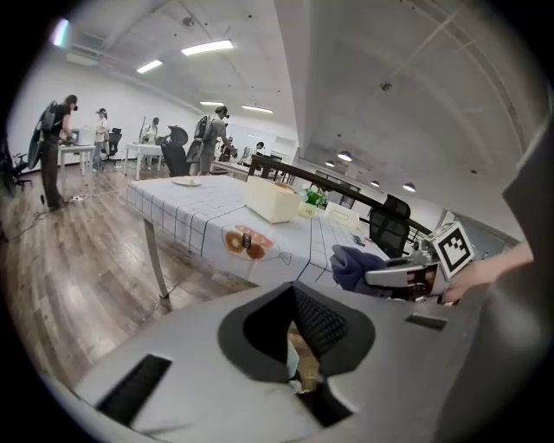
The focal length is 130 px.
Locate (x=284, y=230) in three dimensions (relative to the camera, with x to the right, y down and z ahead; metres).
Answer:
(-0.006, 0.041, 0.449)

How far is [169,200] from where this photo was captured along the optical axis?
13.49 inches

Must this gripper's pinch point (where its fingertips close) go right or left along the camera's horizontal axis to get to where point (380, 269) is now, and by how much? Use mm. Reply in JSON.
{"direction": "right", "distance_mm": 157}

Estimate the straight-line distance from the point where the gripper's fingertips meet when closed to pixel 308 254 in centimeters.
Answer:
25.7

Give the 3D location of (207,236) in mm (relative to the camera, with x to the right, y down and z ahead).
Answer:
(-224, 51, 337)

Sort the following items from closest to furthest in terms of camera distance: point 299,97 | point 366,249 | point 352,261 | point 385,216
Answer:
1. point 352,261
2. point 366,249
3. point 385,216
4. point 299,97

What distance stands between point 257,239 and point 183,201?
0.298 meters

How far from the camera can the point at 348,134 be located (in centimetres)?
356.5

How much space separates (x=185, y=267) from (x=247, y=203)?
2.928 ft

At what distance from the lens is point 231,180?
3.060ft

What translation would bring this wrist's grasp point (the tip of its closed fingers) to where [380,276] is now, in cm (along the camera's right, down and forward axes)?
(14.8, 4.3, 6.9)

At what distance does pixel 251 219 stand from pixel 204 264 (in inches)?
35.63

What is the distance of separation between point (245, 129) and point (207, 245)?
18.589 feet

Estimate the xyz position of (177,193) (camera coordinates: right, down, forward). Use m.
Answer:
(-0.414, -0.096, 0.409)

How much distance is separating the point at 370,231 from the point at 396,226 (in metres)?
0.318

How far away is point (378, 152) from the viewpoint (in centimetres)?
372.8

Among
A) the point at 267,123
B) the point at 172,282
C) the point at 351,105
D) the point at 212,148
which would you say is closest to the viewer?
the point at 172,282

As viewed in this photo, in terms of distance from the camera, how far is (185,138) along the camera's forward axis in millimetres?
879

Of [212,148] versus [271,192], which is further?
[212,148]

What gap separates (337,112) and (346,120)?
1.332ft

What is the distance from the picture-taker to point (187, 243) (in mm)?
355

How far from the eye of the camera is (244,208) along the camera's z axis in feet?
1.644

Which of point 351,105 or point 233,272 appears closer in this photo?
point 233,272

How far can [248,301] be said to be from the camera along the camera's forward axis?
7.2 centimetres

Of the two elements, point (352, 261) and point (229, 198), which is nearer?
point (352, 261)

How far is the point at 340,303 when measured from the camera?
0.065 meters

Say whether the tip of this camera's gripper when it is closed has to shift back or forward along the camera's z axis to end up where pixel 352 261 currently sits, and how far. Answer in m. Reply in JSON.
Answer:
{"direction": "forward", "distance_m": 0.106}
